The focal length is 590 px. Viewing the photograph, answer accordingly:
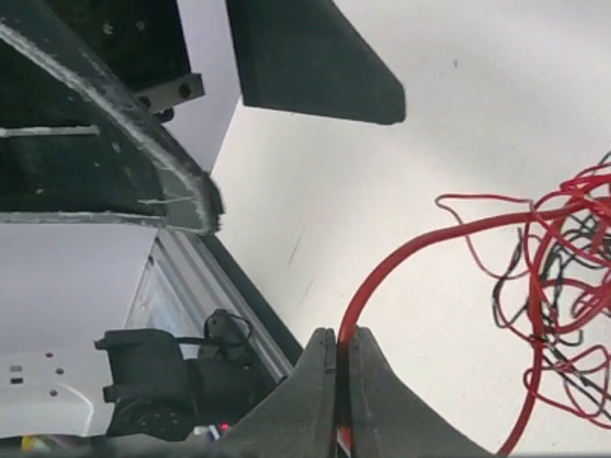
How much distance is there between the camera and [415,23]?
478mm

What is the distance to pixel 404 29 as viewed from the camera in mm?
486

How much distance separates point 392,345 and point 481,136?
0.17 metres

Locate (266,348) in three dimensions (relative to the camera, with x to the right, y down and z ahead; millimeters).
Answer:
(-37, 115, 567)

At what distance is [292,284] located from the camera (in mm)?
557

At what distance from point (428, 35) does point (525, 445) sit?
1.013ft

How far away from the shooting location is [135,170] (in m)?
0.14

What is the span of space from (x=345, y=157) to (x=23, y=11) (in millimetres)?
395

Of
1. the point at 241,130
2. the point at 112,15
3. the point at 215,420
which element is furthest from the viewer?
the point at 241,130

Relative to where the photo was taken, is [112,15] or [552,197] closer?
[112,15]

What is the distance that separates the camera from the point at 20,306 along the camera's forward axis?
77.8cm

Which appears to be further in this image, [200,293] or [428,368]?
[200,293]

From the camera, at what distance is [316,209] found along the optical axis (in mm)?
544

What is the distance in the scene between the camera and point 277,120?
2.053 ft

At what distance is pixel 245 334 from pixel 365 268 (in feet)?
0.58

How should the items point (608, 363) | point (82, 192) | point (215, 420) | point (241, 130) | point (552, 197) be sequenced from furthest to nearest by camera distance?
point (241, 130) → point (215, 420) → point (552, 197) → point (608, 363) → point (82, 192)

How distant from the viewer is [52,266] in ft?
2.54

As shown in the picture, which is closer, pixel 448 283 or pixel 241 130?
pixel 448 283

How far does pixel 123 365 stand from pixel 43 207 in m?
0.35

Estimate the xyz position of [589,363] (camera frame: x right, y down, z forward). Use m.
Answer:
(0.159, 0.075, 0.315)

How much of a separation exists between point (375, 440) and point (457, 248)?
1.126 ft

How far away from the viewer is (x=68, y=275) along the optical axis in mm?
791

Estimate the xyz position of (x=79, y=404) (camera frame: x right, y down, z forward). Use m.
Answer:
(-0.170, 0.133, 0.450)
